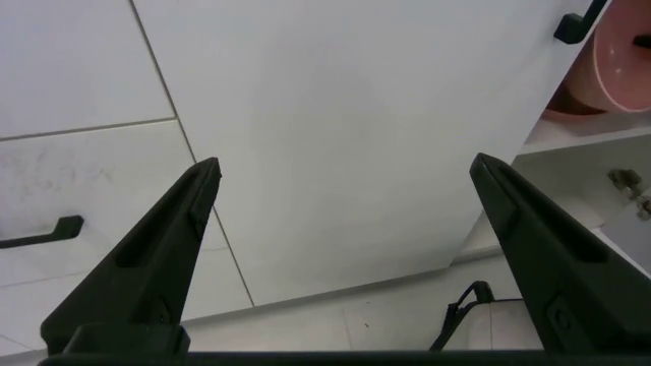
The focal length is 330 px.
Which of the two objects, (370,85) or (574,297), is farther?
(370,85)

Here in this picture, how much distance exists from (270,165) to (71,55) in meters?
0.161

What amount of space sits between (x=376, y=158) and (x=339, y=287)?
0.309 m

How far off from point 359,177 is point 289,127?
0.104 m

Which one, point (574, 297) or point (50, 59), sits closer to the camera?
point (574, 297)

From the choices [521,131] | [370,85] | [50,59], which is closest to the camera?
[50,59]

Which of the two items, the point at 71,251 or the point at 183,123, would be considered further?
the point at 71,251

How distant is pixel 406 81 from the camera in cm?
26.9

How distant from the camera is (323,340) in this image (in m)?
0.635

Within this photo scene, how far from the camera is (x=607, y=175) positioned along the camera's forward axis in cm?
66.0

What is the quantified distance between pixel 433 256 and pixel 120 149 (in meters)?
0.481

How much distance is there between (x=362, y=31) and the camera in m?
0.228

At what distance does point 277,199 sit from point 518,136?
0.267 meters

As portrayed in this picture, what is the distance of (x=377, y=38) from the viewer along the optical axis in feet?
0.770

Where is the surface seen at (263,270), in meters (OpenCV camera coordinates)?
(-0.086, 0.111, 0.468)

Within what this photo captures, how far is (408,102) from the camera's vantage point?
0.942ft

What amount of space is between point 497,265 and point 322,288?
0.426m

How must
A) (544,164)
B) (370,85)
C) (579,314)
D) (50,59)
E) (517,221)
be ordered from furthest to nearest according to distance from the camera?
(544,164) → (370,85) → (50,59) → (517,221) → (579,314)

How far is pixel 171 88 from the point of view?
0.233 meters

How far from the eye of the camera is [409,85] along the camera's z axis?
274 mm

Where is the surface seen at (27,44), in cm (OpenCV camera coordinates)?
(-17.6, -8.7, 19.7)

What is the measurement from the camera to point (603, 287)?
2.88 inches

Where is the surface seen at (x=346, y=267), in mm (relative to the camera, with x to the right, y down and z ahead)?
(31, 118, 517)
